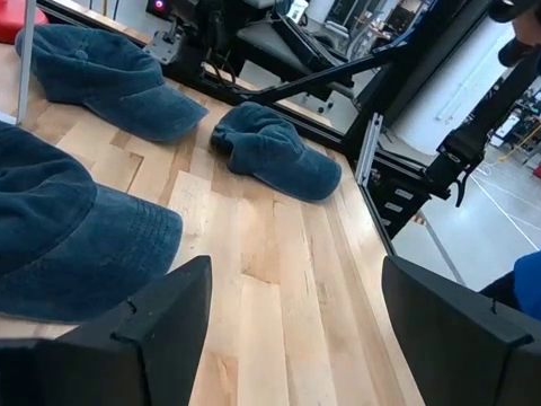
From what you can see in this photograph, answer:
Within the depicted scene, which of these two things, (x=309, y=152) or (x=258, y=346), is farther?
(x=309, y=152)

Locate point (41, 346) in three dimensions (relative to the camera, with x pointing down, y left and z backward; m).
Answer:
(0.015, 0.024, -0.038)

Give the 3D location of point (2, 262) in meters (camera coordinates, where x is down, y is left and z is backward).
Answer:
(0.038, 0.172, -0.230)

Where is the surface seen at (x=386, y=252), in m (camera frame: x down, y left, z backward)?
(0.073, -0.172, -0.545)

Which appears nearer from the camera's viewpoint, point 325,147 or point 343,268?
point 343,268

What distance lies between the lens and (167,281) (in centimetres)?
8.5

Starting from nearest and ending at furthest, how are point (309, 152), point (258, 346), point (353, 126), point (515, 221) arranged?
1. point (258, 346)
2. point (309, 152)
3. point (353, 126)
4. point (515, 221)

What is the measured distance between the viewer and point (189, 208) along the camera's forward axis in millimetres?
413

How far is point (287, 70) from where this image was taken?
986mm

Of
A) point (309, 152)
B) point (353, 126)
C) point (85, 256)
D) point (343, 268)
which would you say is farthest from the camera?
point (353, 126)

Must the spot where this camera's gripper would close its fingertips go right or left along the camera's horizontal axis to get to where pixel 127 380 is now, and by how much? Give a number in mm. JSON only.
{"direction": "left", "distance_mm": 31}

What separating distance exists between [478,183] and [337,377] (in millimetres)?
5489

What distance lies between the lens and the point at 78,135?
1.381 feet

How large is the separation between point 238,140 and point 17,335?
341mm

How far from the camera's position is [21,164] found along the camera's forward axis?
11.63 inches

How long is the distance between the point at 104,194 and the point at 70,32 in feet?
1.195

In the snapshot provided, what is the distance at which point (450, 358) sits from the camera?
0.074 m

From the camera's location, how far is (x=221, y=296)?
0.337 metres

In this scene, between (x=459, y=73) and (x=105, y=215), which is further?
(x=459, y=73)

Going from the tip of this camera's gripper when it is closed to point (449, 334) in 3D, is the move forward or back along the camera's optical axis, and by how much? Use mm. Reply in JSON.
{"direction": "back", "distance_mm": 36}

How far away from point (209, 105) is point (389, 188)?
1.463 feet

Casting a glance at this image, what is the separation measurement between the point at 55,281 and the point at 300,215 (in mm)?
326

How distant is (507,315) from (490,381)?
1.4 centimetres

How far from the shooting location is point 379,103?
0.728 m

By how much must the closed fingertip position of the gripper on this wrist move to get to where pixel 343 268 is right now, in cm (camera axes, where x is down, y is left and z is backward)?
(6.3, -8.3, -35.1)

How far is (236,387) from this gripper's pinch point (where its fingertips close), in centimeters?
20.8

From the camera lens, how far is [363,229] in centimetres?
56.7
